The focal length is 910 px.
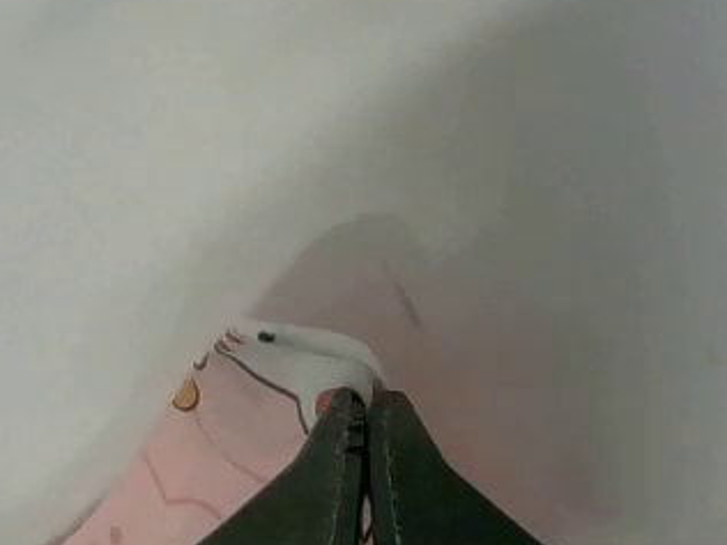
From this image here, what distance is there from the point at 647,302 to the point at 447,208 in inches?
1.54

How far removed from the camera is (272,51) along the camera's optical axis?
16.9cm

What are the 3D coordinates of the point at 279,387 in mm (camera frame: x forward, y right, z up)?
(186, -17, -23)

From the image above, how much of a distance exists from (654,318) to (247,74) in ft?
0.288

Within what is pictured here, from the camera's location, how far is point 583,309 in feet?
0.529

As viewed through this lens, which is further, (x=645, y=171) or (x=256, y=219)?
(x=256, y=219)

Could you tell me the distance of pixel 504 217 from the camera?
0.529 feet

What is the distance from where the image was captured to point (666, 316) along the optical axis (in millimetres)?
155

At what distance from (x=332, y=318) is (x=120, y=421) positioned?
71 millimetres

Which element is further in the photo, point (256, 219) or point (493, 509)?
point (256, 219)

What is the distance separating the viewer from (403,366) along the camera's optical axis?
7.15 inches

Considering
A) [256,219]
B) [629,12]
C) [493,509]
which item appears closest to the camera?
[493,509]

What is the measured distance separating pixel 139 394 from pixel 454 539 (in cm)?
14.7

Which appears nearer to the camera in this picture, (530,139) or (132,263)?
(530,139)

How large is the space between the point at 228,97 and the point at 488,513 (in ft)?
0.364

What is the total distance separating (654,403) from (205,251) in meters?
0.095

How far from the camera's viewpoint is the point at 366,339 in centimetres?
18.3

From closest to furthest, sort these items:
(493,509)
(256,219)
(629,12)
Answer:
(493,509), (629,12), (256,219)

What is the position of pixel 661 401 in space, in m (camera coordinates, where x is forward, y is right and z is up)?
(0.161, 0.053, -0.023)

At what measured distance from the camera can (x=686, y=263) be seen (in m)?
0.150

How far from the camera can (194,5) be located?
0.567ft

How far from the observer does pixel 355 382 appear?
18.1 centimetres

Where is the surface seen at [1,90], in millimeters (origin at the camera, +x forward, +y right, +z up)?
(201, -80, 40)
